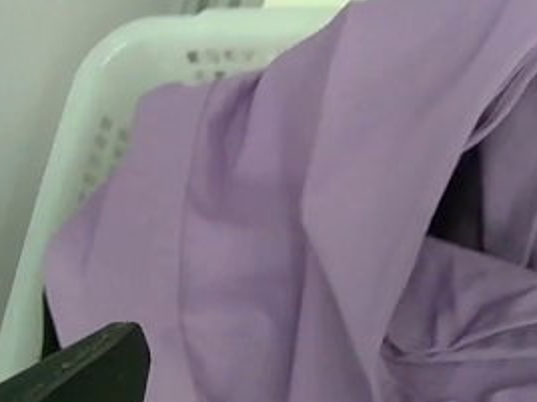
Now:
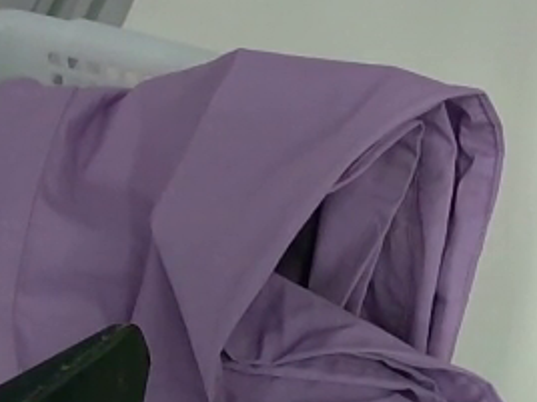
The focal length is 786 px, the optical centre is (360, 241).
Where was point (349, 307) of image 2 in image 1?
[533, 264]
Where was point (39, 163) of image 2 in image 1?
[184, 171]
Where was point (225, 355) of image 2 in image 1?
[391, 347]
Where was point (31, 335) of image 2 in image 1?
[204, 352]
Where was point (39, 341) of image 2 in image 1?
[211, 357]
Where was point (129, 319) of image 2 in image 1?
[295, 318]
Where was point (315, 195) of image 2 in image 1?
[453, 150]
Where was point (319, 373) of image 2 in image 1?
[505, 349]
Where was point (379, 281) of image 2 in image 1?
out of view
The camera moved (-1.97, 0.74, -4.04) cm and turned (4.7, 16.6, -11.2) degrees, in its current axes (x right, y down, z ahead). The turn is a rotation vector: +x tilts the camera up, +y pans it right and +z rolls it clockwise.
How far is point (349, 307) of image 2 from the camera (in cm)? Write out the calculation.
Match in image 1: (533, 264)
Lens distortion: small
Without the rotation = (533, 264) rotated by (-4.7, -16.6, 11.2) degrees = (290, 338)
Disparity in x = 290 - 349 = -59 px
Pixels from centre = 290 - 360 = -70 px
Depth = (focal length × move right - pixels from centre × move ahead) / disparity = (786 × (-1.97) - (-70) × (-4.04)) / (-59) = (-1548.42 - 282.8) / (-59) = -1831.22 / (-59) = 31.0 cm
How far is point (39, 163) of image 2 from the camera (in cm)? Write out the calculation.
Match in image 1: (184, 171)
Lens distortion: small
Without the rotation = (184, 171) rotated by (-4.7, -16.6, 11.2) degrees = (-63, 171)
Disparity in x = -63 - 39 = -102 px
Pixels from centre = -63 - 360 = -423 px
Depth = (focal length × move right - pixels from centre × move ahead) / disparity = (786 × (-1.97) - (-423) × (-4.04)) / (-102) = (-1548.42 - 1708.92) / (-102) = -3257.34 / (-102) = 31.9 cm
